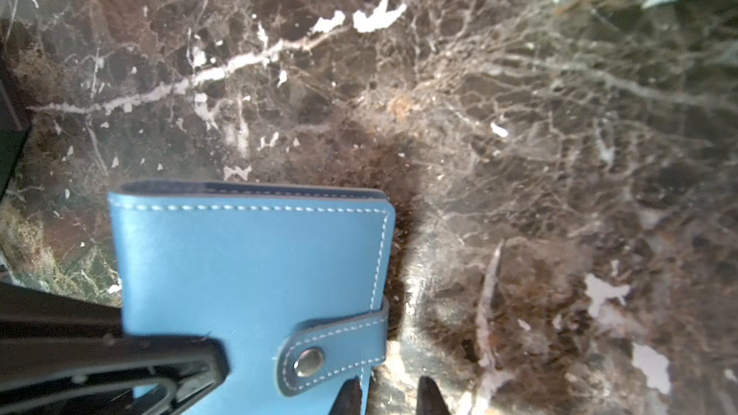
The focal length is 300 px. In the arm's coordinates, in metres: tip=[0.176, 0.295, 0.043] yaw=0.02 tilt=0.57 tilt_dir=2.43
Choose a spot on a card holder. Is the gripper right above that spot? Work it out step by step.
Card holder: pixel (248, 270)
Spot straight below the gripper: (415, 348)
Error right in the image ≈ -0.034 m
Error up in the image ≈ 0.038 m
Image right, in the arm's axes = (cos(yaw), sin(yaw)) = (cos(0.02), sin(0.02)) = (1.000, 0.020)
Image up, in the arm's axes = (-sin(yaw), cos(yaw)) = (-0.020, 1.000)
Move = error right × image right + error up × image up = -0.034 × (1.000, 0.020) + 0.038 × (-0.020, 1.000) = (-0.035, 0.037) m
Goal = tip + move = (0.176, 0.295) + (-0.035, 0.037) = (0.141, 0.332) m
Length of the move = √((-0.035)² + 0.037²) = 0.051 m
Lined up (within 0.02 m)? 0.051 ≥ 0.02, so no
